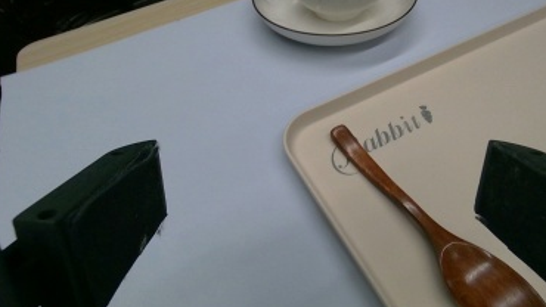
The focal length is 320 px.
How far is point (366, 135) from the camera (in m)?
0.266
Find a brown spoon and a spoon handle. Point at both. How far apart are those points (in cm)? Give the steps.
Brown spoon: at (492, 292), depth ≈ 18.0 cm
Spoon handle: at (440, 236), depth ≈ 20.6 cm
Offset across the image ≈ 3.1 cm
Depth offset = 20.6 − 18.0 = 2.6 cm
Total distance = √(offset across the image² + depth offset²) = √(3.1² + 2.6²) = 4.0 cm
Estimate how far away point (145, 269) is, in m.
0.214
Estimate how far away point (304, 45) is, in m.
0.344
